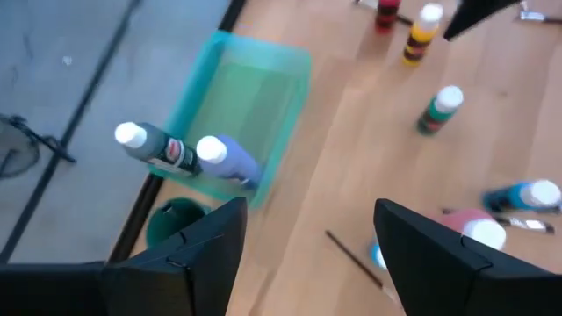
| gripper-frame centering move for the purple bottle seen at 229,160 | left: 0.074 m / down: 0.057 m |
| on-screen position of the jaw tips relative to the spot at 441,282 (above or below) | above |
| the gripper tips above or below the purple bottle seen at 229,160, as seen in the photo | below |
